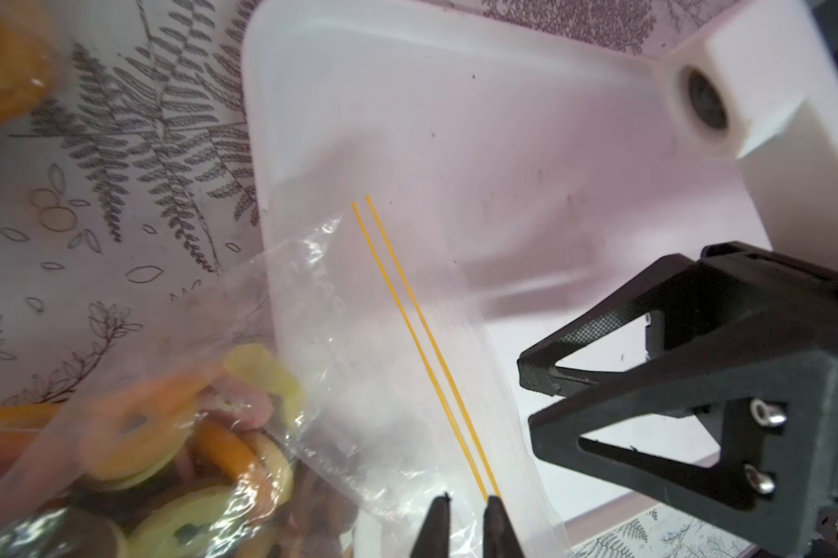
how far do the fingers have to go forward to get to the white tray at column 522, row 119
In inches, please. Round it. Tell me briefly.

5 inches ahead.

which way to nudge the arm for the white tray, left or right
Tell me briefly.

That's right.

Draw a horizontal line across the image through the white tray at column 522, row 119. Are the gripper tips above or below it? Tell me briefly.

The gripper tips appear below the white tray at column 522, row 119 in the image.

